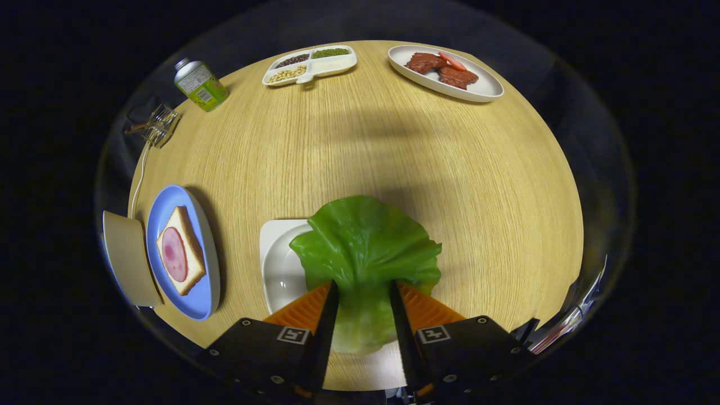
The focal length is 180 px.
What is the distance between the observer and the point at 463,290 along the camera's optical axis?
14.6 cm

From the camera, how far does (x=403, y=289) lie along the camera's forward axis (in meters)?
0.12

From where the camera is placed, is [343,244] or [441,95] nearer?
[343,244]

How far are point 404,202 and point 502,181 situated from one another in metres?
0.12

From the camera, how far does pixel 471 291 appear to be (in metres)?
0.14

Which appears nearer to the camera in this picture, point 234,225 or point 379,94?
point 234,225

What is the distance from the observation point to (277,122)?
0.623 feet

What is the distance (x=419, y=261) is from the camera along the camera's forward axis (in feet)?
0.46

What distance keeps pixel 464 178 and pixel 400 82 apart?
0.578ft

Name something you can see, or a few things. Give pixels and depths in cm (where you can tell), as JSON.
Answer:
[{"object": "round tabletop", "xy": [360, 140], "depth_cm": 18.0}, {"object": "beige toaster", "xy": [129, 259]}, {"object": "green-labelled can", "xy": [200, 84]}, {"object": "white square tray", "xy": [275, 264], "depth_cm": 14.9}, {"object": "blue plate", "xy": [197, 292]}, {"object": "white divided dish", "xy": [332, 64]}]

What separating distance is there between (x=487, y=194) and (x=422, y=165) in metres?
0.08

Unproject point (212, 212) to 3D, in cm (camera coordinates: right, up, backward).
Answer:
(-18.7, -0.4, -17.0)

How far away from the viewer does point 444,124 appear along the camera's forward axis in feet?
0.60

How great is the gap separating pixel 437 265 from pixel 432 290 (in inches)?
1.12

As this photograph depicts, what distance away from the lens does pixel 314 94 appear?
0.20 m

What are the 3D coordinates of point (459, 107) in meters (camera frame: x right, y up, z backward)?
(0.126, 0.157, -0.187)

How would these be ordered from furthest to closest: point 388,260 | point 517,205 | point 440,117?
point 440,117 > point 517,205 > point 388,260

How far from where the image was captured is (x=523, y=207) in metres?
0.16
